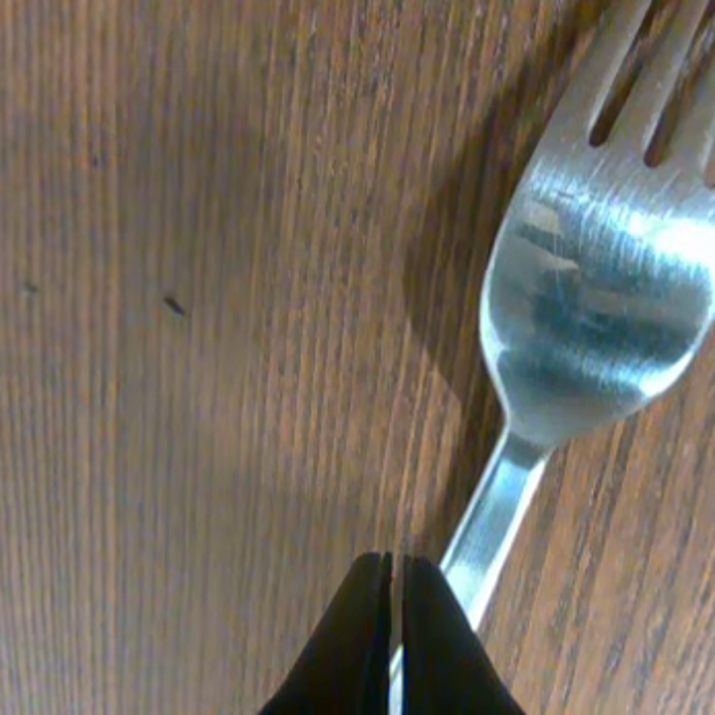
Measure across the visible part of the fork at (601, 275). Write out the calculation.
True size ≈ 2.9 cm
Edges: (502, 229), (709, 326)
Size in the image = √((709 − 502)² + (326 − 229)²) = 229 px
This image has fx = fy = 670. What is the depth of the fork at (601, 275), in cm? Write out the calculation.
Distance from the camera = focal length × true size ÷ size in the image = 670 × 2.9 ÷ 229 = 8.5 cm
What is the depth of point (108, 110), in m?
0.11
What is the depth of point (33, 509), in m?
0.14
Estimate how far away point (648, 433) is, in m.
0.10
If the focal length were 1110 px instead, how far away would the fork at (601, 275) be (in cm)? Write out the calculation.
Distance from the camera = focal length × true size ÷ size in the image = 1110 × 2.9 ÷ 229 = 14.1 cm
